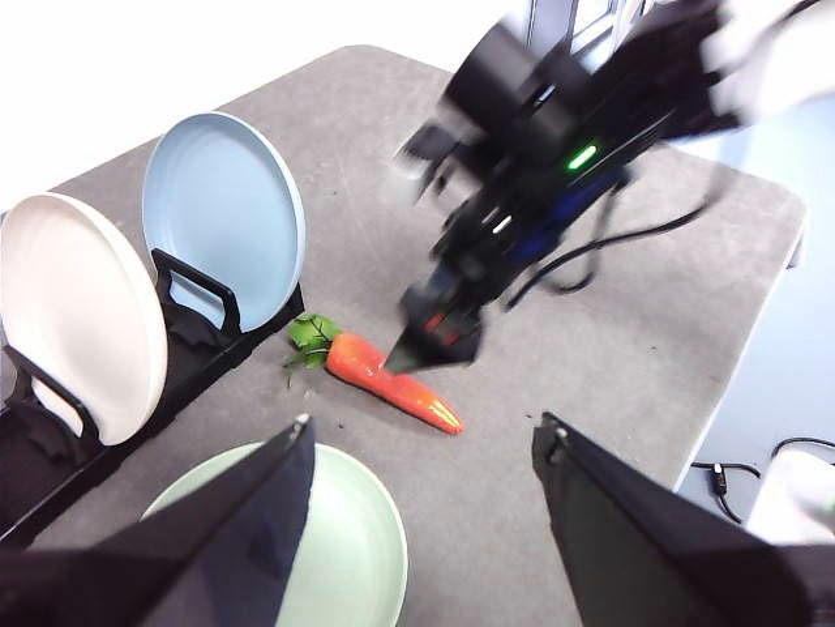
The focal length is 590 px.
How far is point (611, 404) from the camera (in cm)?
54.5
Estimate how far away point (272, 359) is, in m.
0.577
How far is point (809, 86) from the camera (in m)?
0.296
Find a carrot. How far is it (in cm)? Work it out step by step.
Location: (349, 355)
Edge pixels: (291, 335), (442, 398)
Size in pixels = √((442 - 291)² + (398 - 335)²) = 164 px
Real size ≈ 15.1 cm
Depth = focal length × real size / size in pixels = 590 × 15.1 / 164 = 54.3 cm
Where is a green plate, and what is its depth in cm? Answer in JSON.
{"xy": [346, 581], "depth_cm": 42.3}
